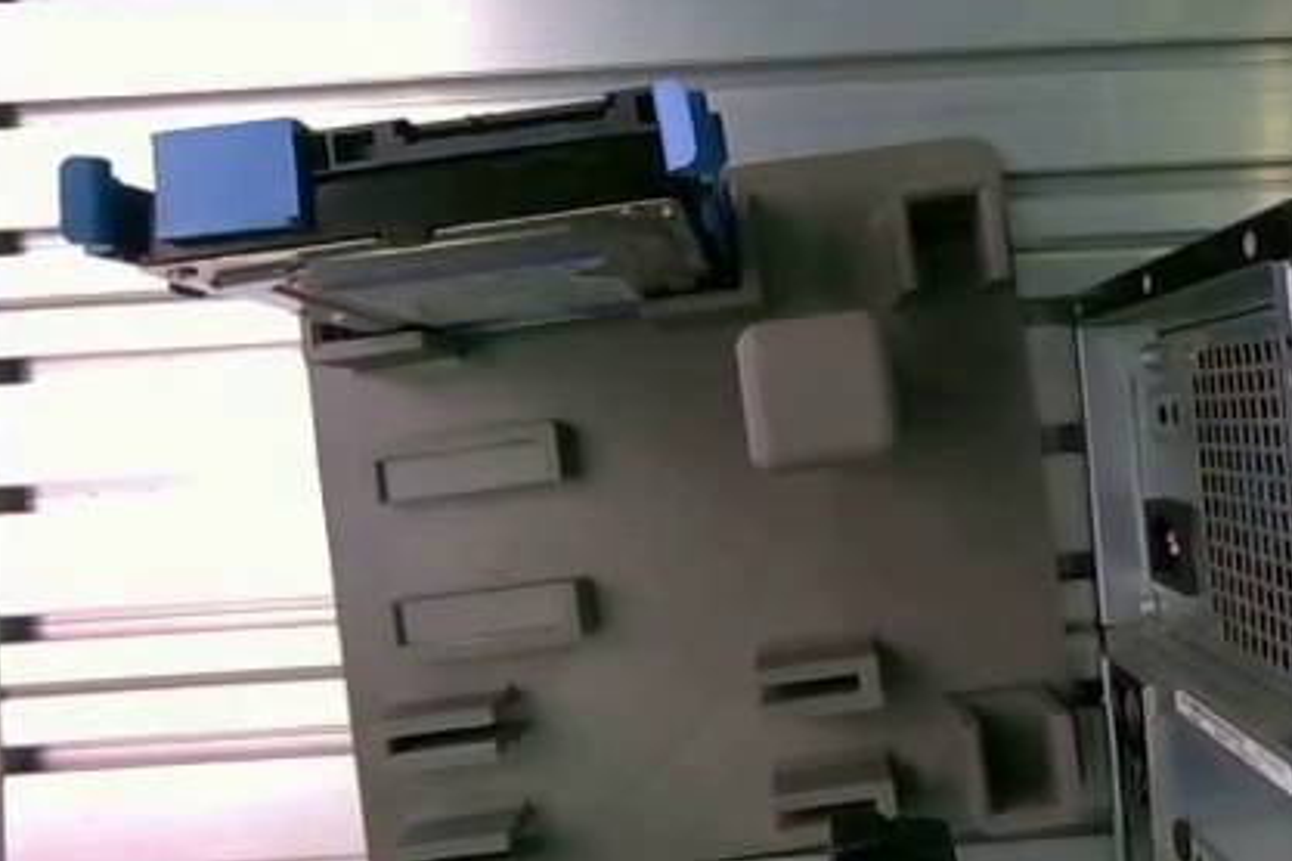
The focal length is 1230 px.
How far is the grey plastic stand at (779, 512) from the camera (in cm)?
37.1
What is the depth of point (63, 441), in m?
0.37
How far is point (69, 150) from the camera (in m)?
0.38
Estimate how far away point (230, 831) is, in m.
0.37
